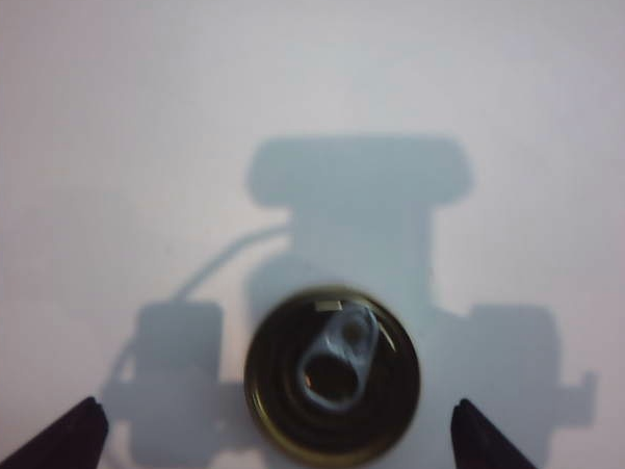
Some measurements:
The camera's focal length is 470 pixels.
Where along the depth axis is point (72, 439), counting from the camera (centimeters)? 8.6 centimeters
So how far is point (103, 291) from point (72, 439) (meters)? 0.112 meters
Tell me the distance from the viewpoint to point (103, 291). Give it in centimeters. 19.0 centimeters
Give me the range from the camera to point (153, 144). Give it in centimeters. 19.1 centimeters
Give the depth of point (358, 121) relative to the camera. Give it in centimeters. 18.7 centimeters
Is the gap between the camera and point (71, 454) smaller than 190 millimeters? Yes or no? Yes
